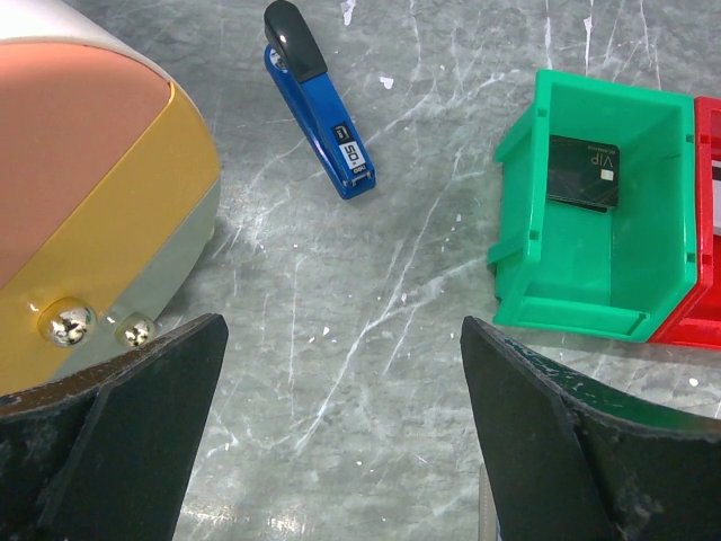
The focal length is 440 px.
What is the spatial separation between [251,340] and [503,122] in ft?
0.939

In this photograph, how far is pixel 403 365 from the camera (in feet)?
1.139

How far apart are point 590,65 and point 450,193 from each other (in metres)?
0.192

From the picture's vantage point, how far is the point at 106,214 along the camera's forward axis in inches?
7.46

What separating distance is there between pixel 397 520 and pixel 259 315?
18.6 cm

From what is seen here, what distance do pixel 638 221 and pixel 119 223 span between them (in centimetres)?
36.4

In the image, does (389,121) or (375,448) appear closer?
(375,448)

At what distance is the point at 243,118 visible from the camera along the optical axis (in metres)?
0.370

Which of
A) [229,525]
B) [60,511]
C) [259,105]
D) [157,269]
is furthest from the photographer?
[259,105]

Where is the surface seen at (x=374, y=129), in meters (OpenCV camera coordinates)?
(0.013, -0.124, 0.379)

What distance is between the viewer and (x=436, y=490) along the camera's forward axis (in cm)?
33.3

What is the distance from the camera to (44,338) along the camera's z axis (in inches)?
7.76

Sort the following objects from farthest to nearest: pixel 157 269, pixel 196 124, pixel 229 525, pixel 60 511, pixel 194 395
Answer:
pixel 229 525, pixel 157 269, pixel 196 124, pixel 194 395, pixel 60 511

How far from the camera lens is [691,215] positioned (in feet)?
0.995

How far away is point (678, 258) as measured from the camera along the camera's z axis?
0.301 m

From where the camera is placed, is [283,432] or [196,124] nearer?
[196,124]

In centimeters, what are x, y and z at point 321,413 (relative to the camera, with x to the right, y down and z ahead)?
(-2.9, 10.6, 33.6)

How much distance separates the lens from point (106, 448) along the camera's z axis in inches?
3.25

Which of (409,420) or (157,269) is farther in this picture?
(409,420)

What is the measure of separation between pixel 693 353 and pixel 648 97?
0.215 metres

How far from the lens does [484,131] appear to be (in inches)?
15.28

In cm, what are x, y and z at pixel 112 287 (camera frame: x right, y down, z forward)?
(-13.0, 0.8, 22.9)

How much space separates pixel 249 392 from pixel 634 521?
30.2cm
